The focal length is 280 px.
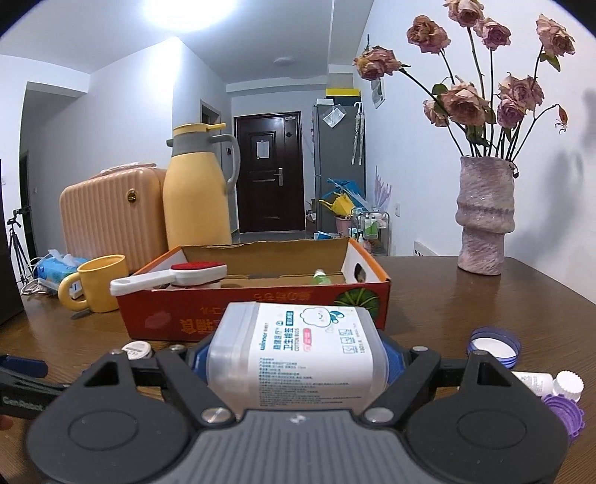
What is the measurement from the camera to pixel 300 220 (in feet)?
15.782

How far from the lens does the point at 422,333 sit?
1.022 ft

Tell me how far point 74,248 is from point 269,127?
14.872ft

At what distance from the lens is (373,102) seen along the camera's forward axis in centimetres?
208.0

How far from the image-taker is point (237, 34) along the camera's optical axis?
7.474 ft

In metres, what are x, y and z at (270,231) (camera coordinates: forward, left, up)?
(4.888, 0.500, 0.673)

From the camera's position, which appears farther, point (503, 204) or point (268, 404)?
point (503, 204)

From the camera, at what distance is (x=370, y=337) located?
0.364 ft

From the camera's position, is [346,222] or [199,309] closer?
[199,309]

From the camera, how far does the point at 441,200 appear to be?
3.721ft

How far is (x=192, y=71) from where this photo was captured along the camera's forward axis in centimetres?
262.1

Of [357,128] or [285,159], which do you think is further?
[285,159]

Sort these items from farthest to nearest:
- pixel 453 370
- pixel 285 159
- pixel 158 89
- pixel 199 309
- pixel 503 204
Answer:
1. pixel 285 159
2. pixel 158 89
3. pixel 503 204
4. pixel 199 309
5. pixel 453 370

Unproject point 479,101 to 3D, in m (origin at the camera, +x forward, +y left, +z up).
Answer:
(0.285, -0.263, 0.245)

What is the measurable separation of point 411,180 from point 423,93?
0.544 meters

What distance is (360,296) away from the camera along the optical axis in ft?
0.948

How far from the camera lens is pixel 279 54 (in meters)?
2.911

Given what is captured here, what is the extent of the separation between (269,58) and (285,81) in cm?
85.8

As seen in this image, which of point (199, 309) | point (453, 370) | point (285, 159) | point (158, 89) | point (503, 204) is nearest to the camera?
point (453, 370)

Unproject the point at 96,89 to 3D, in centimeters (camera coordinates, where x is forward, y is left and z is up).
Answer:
(217.2, 250.8, 221.5)

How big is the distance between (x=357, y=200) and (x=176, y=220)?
2133 millimetres

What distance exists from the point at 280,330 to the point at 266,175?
15.783ft

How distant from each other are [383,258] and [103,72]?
3.852 m
